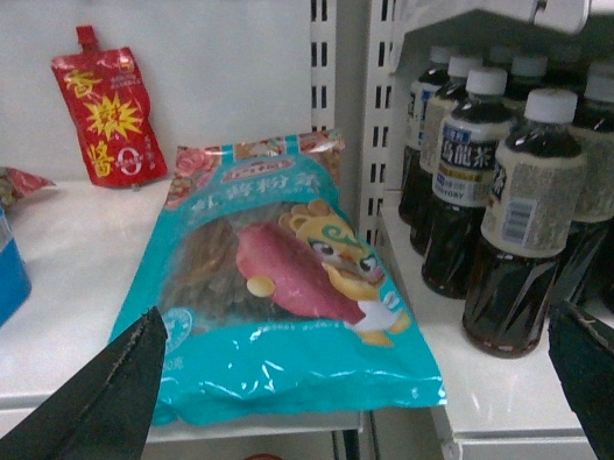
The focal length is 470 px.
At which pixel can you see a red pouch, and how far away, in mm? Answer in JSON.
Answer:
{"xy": [107, 111], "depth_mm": 521}

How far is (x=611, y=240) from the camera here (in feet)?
1.320

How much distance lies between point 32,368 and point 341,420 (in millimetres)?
209

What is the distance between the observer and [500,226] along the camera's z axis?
1.087ft

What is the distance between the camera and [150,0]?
1.585 ft

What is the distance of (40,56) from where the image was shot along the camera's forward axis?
503 mm

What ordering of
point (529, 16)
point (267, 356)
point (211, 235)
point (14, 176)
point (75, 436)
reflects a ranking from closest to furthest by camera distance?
point (75, 436), point (529, 16), point (267, 356), point (211, 235), point (14, 176)

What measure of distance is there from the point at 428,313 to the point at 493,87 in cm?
20.0

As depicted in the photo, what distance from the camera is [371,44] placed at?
520 millimetres

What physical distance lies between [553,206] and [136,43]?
0.438 m

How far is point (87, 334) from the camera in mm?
343

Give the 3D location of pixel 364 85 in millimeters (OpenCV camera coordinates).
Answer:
(67, -171, 552)

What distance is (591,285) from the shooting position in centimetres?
41.9

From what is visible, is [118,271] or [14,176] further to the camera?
[14,176]

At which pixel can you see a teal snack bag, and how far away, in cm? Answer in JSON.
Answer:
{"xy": [280, 287], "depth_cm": 31.8}

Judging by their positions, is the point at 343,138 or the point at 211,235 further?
the point at 343,138

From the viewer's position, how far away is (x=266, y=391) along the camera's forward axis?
26.3cm

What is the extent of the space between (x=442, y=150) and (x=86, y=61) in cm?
38.1

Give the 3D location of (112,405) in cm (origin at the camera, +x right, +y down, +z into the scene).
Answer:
(-3.2, 2.9, 7.8)
